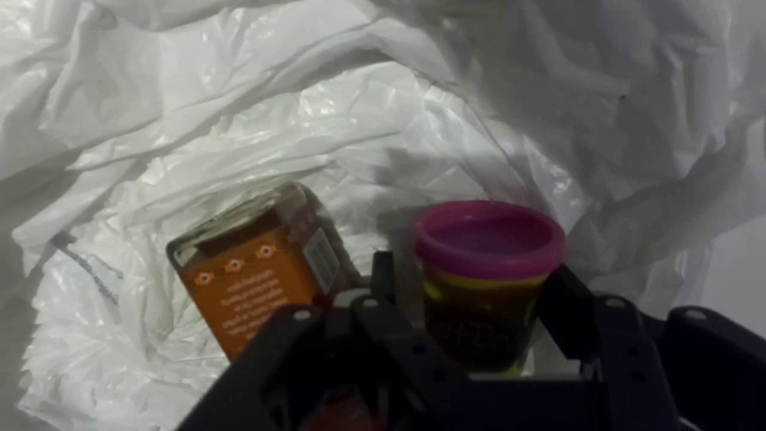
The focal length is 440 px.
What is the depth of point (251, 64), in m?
0.158
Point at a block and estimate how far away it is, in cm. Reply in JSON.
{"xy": [257, 287], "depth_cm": 14.4}
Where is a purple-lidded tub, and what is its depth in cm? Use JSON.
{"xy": [488, 305], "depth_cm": 13.8}
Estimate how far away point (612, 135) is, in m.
0.144
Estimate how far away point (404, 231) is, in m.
0.179
